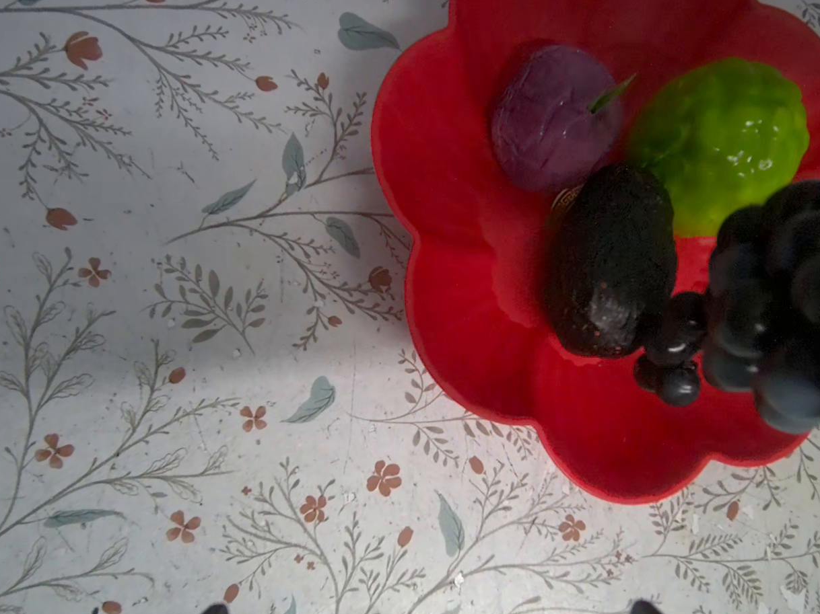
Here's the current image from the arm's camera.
**Question:** depth from camera for the petalled red plastic bowl
I need it in inches.
**Answer:** 9.3 inches

**Question:** What depth would a depth sensor at the camera report for the purple ball in inches?
**Answer:** 7.8 inches

**Question:** For a 1.3 inches opening, is the purple ball narrow enough?
**Answer:** No

